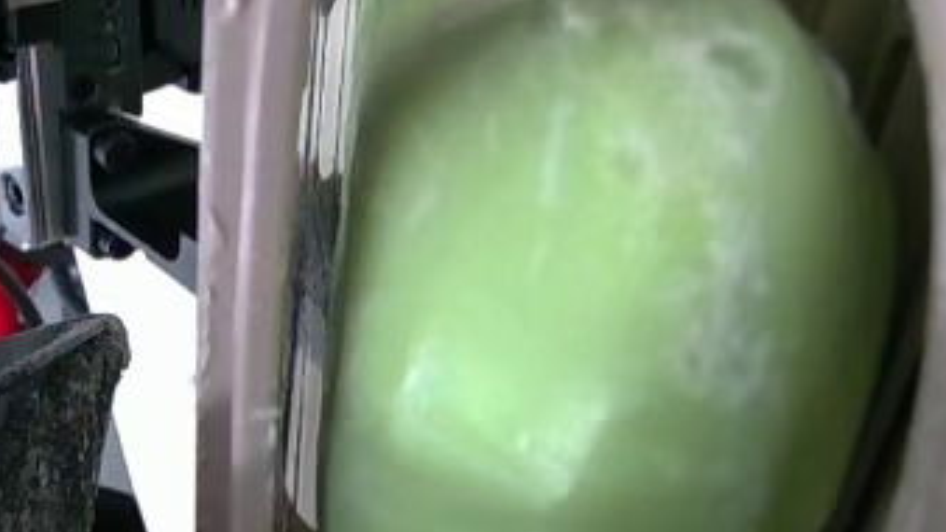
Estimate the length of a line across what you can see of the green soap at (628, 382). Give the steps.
Actual size ≈ 2.9 cm
Opposite edges: (338, 355), (865, 404)
Size in the image = sqrt((865 - 338)^2 + (404 - 355)^2) = 529 px
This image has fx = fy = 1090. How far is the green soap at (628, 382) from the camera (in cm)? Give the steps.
Distance = focal length * actual size / size in the image = 1090 * 2.9 / 529 = 6.0 cm
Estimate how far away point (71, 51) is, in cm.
13.5
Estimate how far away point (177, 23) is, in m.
0.146
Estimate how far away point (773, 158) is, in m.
0.053
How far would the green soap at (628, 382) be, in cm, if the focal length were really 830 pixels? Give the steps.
Distance = focal length * actual size / size in the image = 830 * 2.9 / 529 = 4.6 cm
